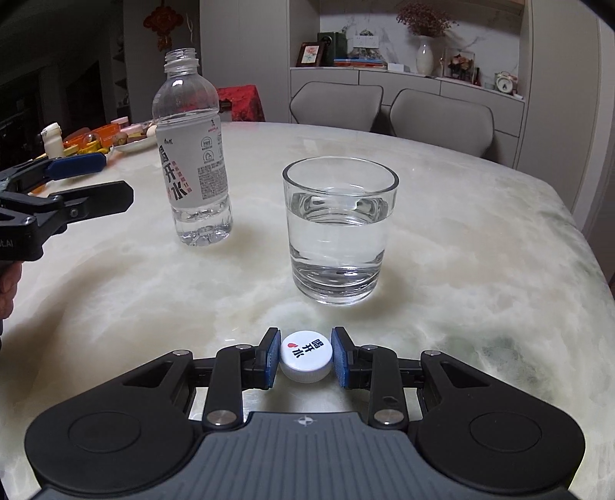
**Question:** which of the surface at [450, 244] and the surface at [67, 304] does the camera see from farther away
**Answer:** I think the surface at [450, 244].

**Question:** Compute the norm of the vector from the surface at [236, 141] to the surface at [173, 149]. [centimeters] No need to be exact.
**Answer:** I get 45 cm.

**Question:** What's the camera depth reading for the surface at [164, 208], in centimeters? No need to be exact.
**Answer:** Around 33 cm.

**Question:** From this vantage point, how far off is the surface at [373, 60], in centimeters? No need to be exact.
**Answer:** The depth is 129 cm.

